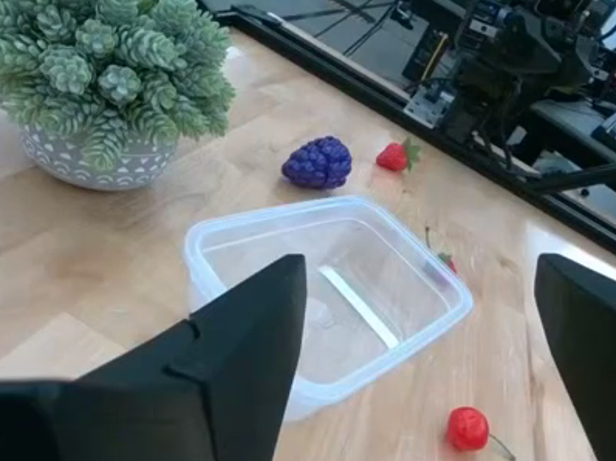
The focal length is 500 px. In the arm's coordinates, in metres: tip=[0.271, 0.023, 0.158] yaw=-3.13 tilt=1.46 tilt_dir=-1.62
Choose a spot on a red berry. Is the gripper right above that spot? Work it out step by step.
Red berry: at (466, 435)
Where the gripper would land: below the picture
Error right in the picture ≈ 0.125 m
Error up in the picture ≈ 0.107 m
Picture right, in the arm's axes = (cos(yaw), sin(yaw)) = (cos(-3.13), sin(-3.13)) = (-1.000, -0.012)
Picture up, in the arm's axes = (-sin(yaw), cos(yaw)) = (0.012, -1.000)
Move = error right × picture right + error up × picture up = 0.125 × (-1.000, -0.012) + 0.107 × (0.012, -1.000) = (-0.124, -0.108) m
Goal = tip + move = (0.271, 0.023) + (-0.124, -0.108) = (0.147, -0.085) m
Distance to move = √((-0.124)² + (-0.108)²) = 0.164 m
Lined up (within 0.02 m)? 0.164 ≥ 0.02, so no
